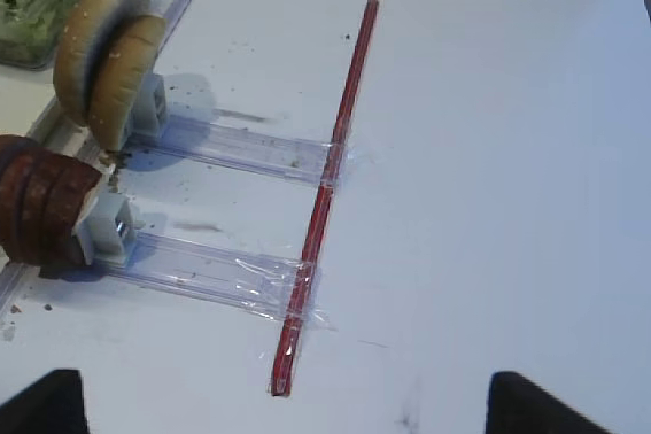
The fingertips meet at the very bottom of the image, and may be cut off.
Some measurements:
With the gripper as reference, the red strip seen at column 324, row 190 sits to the right.
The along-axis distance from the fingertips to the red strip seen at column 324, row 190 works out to 26.6 centimetres.
